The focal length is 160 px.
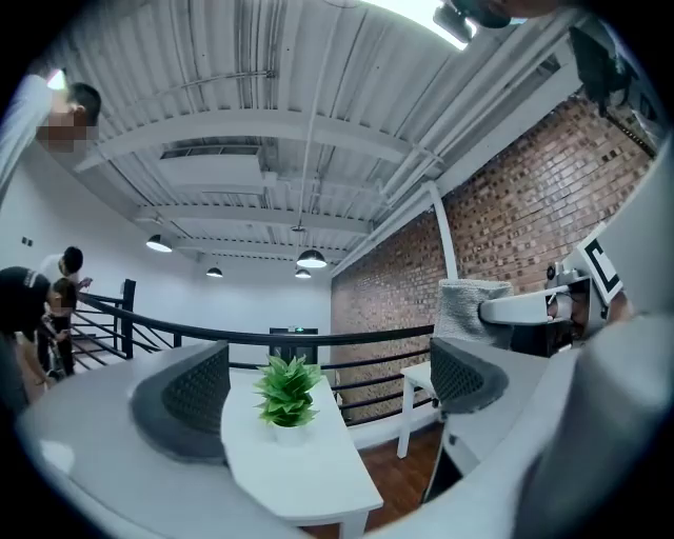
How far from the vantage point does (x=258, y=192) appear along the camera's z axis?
6.409 feet

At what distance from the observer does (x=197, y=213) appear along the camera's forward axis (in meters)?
2.453

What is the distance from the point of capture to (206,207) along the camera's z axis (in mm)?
2530

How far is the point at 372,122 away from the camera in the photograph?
1.340m

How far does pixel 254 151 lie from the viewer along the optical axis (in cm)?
143.5

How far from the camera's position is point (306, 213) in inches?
120.17

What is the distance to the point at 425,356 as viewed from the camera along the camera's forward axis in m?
1.670

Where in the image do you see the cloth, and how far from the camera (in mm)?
(471, 306), 141 mm

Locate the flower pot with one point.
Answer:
(285,431)
